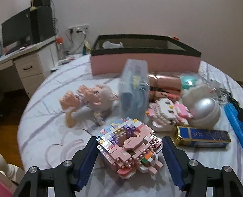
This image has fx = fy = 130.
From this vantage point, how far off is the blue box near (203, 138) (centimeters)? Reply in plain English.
Measured from the camera, the blue box near (203, 138) is 11.7 cm away.
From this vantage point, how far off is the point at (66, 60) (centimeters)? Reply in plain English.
Measured from the camera, the point at (66, 60) is 113.1 cm away.
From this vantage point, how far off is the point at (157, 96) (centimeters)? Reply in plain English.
Measured from the camera, the point at (157, 96) is 18.3 cm away.
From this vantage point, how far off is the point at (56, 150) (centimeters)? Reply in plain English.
Measured from the camera, the point at (56, 150) is 12.2 cm away.
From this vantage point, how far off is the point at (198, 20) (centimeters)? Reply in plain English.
Measured from the camera, the point at (198, 20) is 117.9 cm away.
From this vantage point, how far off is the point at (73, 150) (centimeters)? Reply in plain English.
Measured from the camera, the point at (73, 150) is 12.3 cm away.
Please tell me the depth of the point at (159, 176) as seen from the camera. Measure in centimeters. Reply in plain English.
The point at (159, 176) lies at roughly 9.8 cm from the camera.
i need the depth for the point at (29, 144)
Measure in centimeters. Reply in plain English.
The distance between the lens and the point at (29, 144) is 12.4 cm.
